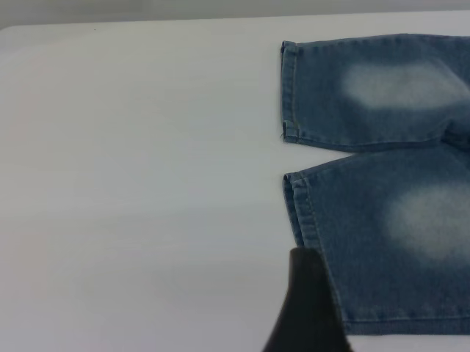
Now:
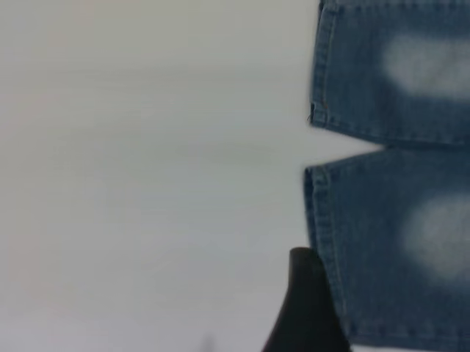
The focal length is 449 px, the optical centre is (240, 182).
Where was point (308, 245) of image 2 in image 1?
[295, 244]
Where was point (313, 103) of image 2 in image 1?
[284, 121]
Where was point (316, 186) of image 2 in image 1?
[296, 190]
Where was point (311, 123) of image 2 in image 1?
[285, 139]
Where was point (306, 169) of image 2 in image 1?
[284, 176]
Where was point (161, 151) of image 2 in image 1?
[142, 174]
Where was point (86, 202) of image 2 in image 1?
[67, 225]
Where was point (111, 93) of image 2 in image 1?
[93, 130]
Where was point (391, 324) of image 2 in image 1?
[388, 308]
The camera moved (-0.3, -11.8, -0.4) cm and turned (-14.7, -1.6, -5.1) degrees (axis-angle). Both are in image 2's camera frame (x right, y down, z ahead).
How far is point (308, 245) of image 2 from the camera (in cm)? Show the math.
Same point in image 1: (295, 244)
Lens distortion: small
Without the rotation = (295, 244) rotated by (14.7, 1.6, 5.1) degrees = (307, 134)
Parallax in y = 134 − 245 = -111 px
Pixels from centre = 134 − 182 = -48 px
Depth = (focal length × move down − pixels from centre × move ahead) / parallax = (449 × (-11.8) − (-48) × (-0.4)) / (-111) = (-5298.2 − 19.2) / (-111) = -5317.4 / (-111) = 47.9 cm
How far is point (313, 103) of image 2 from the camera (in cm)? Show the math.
Same point in image 1: (284, 121)
Lens distortion: small
Without the rotation = (284, 121) rotated by (14.7, 1.6, 5.1) degrees = (311, 2)
Parallax in y = 2 − 103 = -101 px
Pixels from centre = 2 − 182 = -180 px
Depth = (focal length × move down − pixels from centre × move ahead) / parallax = (449 × (-11.8) − (-180) × (-0.4)) / (-101) = (-5298.2 − 72) / (-101) = -5370.2 / (-101) = 53.2 cm
